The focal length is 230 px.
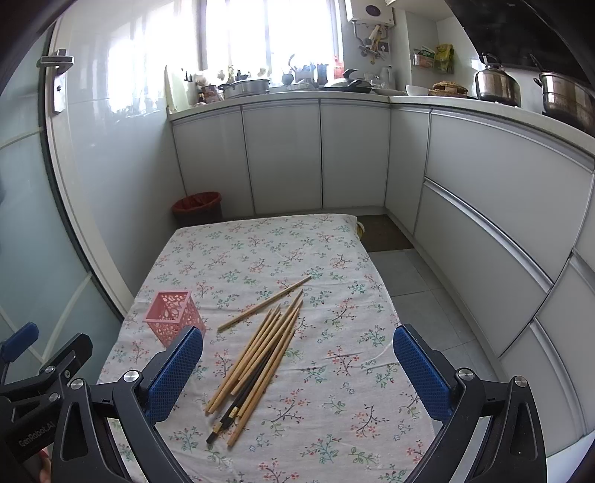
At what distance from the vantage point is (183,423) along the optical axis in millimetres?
254

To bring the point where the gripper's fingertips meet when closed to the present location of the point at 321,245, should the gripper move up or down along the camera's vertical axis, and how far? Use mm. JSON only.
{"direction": "up", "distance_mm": 79}

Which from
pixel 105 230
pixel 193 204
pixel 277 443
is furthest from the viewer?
pixel 193 204

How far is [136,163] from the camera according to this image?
0.686m

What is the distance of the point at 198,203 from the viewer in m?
1.146

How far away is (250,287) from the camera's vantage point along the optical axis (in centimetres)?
50.6

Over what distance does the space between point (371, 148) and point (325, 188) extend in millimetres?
356

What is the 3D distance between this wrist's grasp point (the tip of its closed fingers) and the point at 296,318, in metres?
0.310

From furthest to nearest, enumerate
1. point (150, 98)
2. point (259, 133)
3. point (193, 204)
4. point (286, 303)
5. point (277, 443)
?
point (193, 204), point (259, 133), point (150, 98), point (286, 303), point (277, 443)

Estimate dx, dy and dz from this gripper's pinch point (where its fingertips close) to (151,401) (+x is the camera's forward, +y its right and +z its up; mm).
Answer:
(-71, -54, -14)

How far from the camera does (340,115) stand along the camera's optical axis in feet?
3.306

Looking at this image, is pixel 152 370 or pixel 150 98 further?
pixel 150 98

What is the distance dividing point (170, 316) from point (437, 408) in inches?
17.38

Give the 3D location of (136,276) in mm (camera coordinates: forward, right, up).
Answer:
(700, -607, -59)

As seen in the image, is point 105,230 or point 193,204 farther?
point 193,204

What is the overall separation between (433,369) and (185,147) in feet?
4.396

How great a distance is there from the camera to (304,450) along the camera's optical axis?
9.04 inches

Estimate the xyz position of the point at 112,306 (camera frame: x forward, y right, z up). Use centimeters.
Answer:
(43.0, -47.5, -11.5)

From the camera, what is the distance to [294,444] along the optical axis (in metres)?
0.239

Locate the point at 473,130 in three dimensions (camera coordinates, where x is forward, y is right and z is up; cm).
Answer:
(48.8, 56.7, 42.6)

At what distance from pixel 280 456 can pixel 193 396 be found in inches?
6.58

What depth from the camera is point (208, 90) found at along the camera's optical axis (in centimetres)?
121.4

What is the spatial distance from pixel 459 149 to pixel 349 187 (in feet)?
2.398

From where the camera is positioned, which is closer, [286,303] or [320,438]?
[320,438]

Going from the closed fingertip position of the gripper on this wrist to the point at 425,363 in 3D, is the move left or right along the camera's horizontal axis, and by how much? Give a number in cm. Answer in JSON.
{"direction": "right", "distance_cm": 4.9}

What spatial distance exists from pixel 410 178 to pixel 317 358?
3.255 ft

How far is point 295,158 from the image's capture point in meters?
1.137
